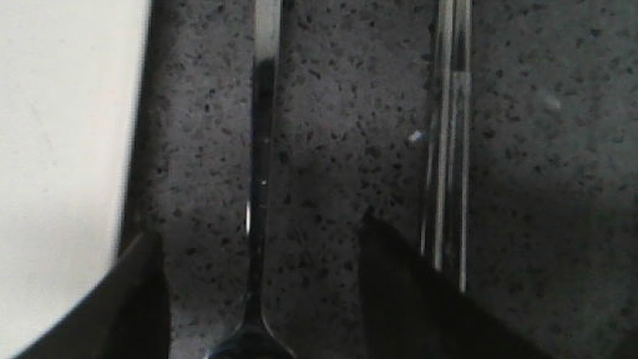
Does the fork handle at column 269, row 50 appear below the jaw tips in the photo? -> No.
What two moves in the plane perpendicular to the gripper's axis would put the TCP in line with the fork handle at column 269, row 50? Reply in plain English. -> Go 0.001 m right and 0.025 m up.
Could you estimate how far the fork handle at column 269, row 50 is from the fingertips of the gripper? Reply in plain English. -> 0.071 m in a straight line.
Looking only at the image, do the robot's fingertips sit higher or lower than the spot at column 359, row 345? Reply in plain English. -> The robot's fingertips are higher in the image.
